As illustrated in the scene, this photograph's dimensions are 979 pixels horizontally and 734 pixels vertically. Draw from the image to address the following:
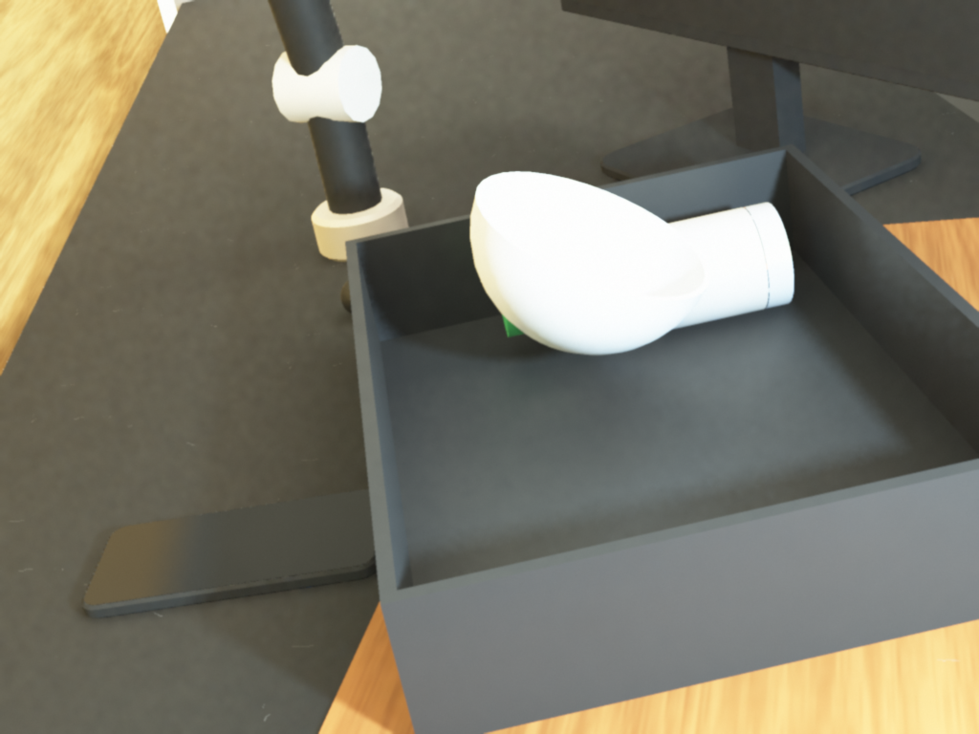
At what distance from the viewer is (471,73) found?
1.49 m

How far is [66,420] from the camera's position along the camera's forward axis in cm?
91.1

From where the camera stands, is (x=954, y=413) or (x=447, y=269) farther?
(x=447, y=269)

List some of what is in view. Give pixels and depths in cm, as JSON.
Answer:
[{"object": "bowl", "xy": [587, 251], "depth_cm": 82.0}]

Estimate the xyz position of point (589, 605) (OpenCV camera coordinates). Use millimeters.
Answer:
(40, 95, 550)

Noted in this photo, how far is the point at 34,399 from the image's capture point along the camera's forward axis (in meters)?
0.95

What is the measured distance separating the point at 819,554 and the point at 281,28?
614mm

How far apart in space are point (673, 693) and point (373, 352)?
0.30 m

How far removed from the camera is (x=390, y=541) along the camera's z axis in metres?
0.57

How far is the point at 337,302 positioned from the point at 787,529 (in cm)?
52.2

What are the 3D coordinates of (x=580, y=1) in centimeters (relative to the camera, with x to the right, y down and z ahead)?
(8.1, -32.4, 122.2)

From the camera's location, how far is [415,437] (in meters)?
0.80

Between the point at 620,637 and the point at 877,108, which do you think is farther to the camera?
the point at 877,108

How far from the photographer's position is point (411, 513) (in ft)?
2.38

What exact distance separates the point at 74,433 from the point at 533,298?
0.35 metres

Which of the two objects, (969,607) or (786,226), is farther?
(786,226)

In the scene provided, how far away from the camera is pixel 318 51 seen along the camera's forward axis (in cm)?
99.9

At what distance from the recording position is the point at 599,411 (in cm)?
78.5
